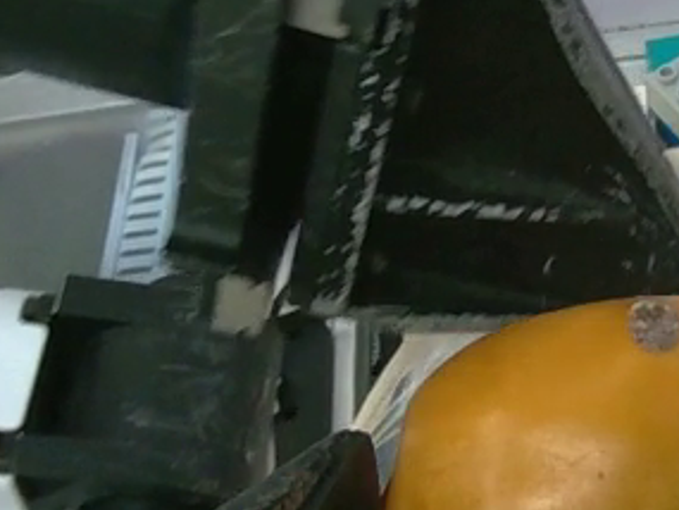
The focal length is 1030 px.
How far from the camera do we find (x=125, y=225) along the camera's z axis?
561 millimetres

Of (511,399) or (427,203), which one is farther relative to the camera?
(427,203)

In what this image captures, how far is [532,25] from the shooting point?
15.9 cm

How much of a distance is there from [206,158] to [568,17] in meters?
0.06

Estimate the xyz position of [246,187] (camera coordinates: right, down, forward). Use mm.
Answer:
(-12, -9, 154)

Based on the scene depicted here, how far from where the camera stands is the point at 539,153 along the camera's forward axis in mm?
172

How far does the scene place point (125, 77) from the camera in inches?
6.49

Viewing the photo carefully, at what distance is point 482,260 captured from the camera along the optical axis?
0.602ft

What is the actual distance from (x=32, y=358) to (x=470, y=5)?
0.22 metres

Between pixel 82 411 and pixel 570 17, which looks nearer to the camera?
pixel 570 17

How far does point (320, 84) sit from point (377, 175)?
19 millimetres

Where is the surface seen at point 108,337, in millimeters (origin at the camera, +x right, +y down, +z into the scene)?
(-67, 26, 339)

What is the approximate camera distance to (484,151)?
172 millimetres

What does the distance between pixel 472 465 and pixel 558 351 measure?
0.02m

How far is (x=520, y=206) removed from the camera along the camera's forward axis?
0.18 meters

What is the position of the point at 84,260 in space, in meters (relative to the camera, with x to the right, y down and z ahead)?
(-0.120, 0.004, 0.558)

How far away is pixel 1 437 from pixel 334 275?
0.18m

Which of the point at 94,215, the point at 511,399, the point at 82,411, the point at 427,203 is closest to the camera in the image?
the point at 511,399

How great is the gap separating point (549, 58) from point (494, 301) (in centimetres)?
4.6

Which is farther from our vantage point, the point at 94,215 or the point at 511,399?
the point at 94,215

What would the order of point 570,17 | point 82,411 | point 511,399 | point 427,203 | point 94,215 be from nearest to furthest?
1. point 511,399
2. point 570,17
3. point 427,203
4. point 82,411
5. point 94,215

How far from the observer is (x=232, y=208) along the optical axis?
0.15m

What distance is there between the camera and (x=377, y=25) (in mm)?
146
